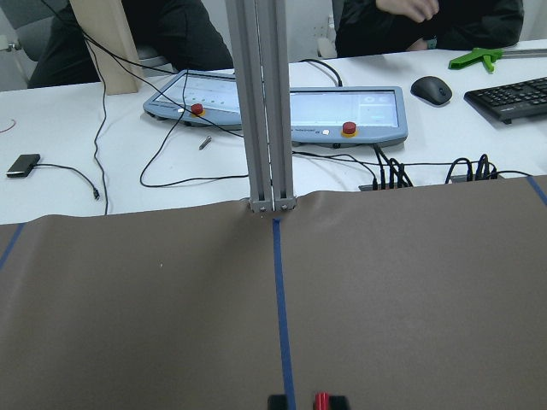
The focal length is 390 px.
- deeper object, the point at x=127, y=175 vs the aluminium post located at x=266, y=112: the point at x=127, y=175
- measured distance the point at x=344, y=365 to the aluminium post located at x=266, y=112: 306 mm
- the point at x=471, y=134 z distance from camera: 880 mm
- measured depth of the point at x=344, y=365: 429 mm
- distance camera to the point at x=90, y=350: 461 mm
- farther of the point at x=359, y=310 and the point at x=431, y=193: the point at x=431, y=193
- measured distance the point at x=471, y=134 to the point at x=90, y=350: 844 mm
